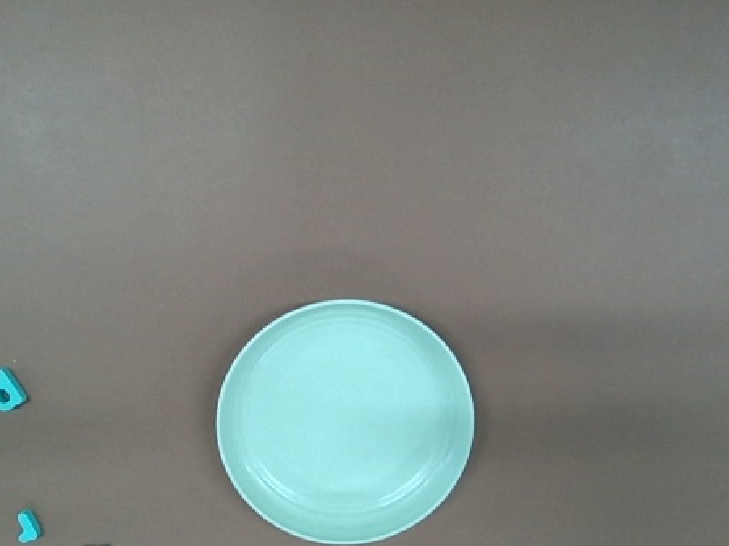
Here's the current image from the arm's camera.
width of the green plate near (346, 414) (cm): 19.8
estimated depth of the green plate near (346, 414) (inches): 19.7
